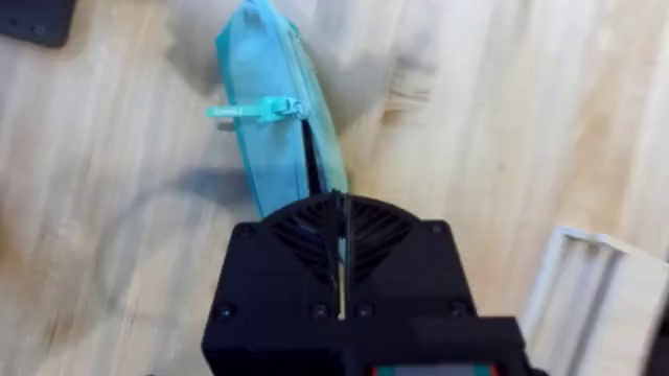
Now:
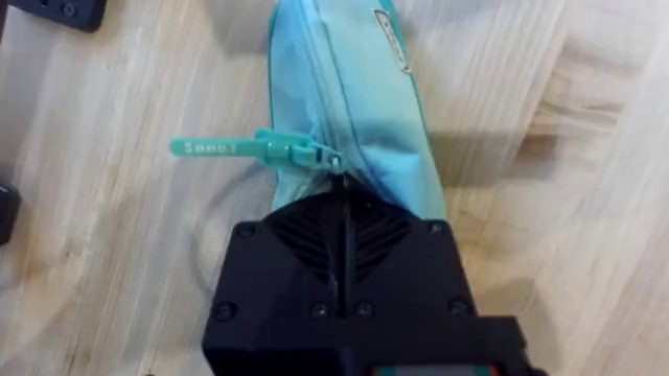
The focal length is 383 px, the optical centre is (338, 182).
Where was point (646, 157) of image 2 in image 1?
[447, 118]
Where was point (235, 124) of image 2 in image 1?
[191, 116]
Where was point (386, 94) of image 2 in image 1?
[312, 80]
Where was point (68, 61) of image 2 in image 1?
[35, 73]
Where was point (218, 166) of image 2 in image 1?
[181, 147]
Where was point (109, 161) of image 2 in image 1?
[81, 152]
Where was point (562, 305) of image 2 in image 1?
[418, 211]
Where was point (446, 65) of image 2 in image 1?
[333, 70]
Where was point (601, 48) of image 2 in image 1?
[416, 58]
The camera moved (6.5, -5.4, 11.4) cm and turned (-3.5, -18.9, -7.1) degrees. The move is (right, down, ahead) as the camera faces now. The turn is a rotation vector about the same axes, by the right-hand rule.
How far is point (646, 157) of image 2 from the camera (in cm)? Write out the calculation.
In image 1: (447, 118)
Lens distortion: small
Without the rotation = (447, 118) rotated by (3.5, 18.9, 7.1) degrees = (617, 106)
Parallax in y = 106 - 157 = -51 px
Pixels from centre = 106 - 182 = -76 px
Depth = (focal length × move down - pixels from centre × move ahead) / parallax = (383 × (-5.4) - (-76) × 11.4) / (-51) = (-2068.2 - (-866.4)) / (-51) = -1201.8 / (-51) = 23.6 cm
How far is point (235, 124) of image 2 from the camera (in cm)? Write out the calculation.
In image 1: (191, 116)
Lens distortion: small
Without the rotation = (191, 116) rotated by (3.5, 18.9, 7.1) degrees = (333, 87)
Parallax in x = 333 - 235 = 98 px
Pixels from centre = 333 - 338 = -5 px
Depth = (focal length × move right - pixels from centre × move ahead) / parallax = (383 × 6.5 - (-5) × 11.4) / 98 = (2489.5 - (-57)) / 98 = 2546.5 / 98 = 26.0 cm
